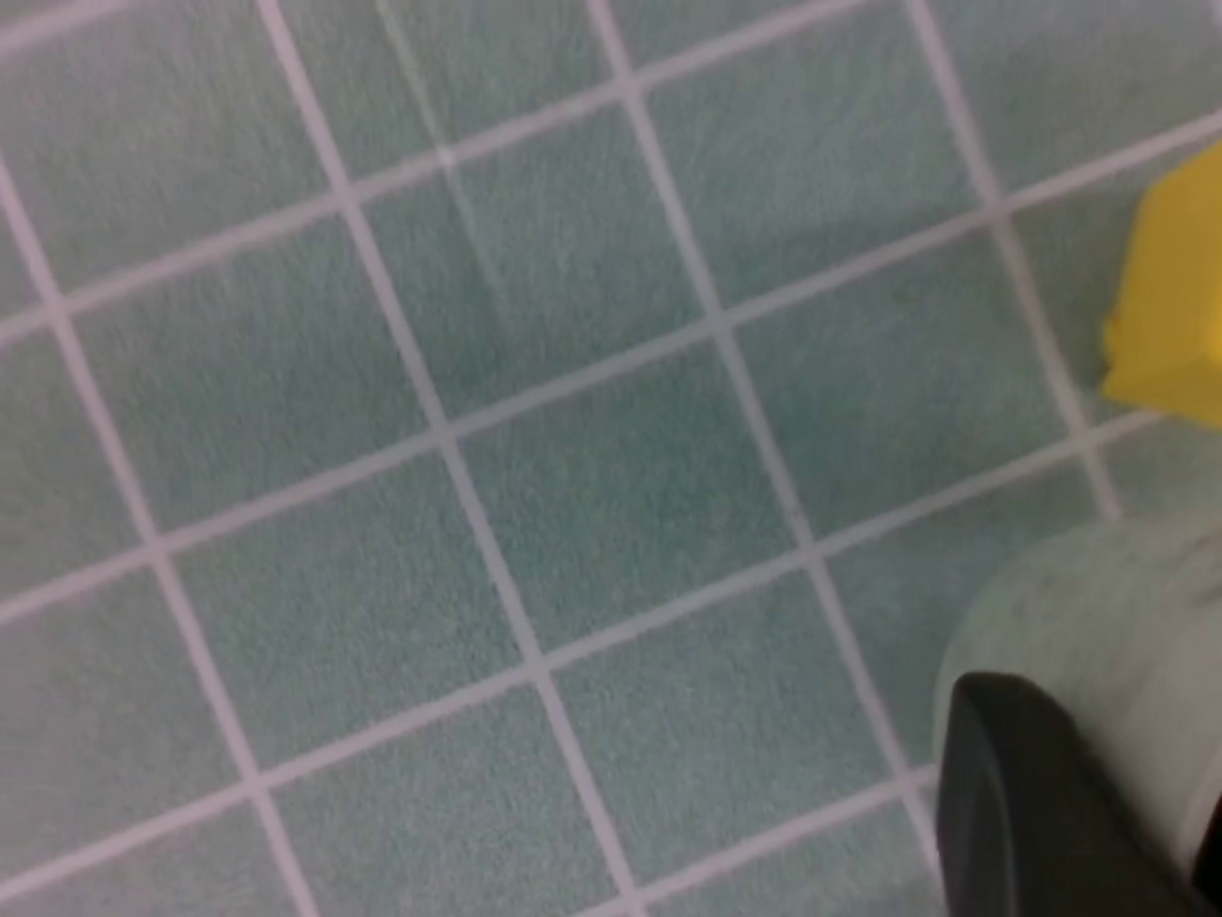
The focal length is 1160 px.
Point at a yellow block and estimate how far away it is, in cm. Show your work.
Location: (1175, 316)
Edge pixels: (1161, 180), (1161, 411)
Apparent span = 411 - 180 = 231 px
True span ≈ 3.9 cm
Depth = focal length · true span / apparent span = 1160 · 3.9 / 231 = 19.6 cm
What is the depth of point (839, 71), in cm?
21.1
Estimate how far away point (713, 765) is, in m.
0.203
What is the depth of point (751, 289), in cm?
20.8
